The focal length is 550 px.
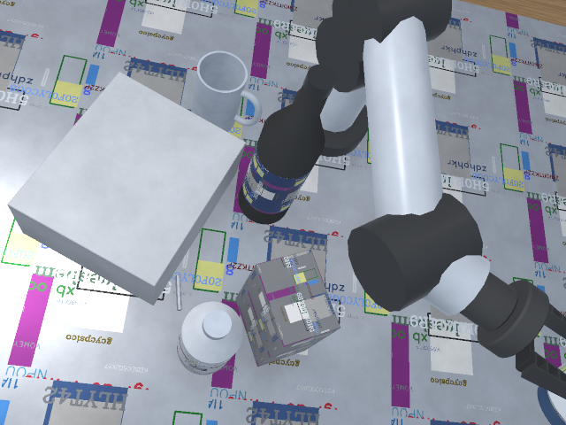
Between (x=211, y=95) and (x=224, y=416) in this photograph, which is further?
(x=211, y=95)

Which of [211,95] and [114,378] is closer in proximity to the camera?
[114,378]

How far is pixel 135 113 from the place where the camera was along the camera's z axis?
720mm

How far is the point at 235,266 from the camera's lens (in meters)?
0.769

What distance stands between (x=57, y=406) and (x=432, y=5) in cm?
63.7

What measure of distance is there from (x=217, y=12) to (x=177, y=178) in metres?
0.379

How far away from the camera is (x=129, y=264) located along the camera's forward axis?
0.642 meters

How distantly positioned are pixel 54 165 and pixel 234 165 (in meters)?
0.226

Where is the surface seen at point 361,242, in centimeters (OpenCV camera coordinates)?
(8.2, 3.1, 57.9)

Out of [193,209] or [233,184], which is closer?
[193,209]

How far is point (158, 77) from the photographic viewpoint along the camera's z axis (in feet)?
2.823

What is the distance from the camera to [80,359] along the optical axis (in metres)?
0.679

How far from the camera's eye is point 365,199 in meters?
0.859

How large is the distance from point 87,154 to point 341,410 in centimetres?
46.0

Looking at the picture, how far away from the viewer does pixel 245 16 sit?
947 mm

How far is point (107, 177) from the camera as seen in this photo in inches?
26.65

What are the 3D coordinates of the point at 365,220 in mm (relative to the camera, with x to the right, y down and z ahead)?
(126, 13, 844)
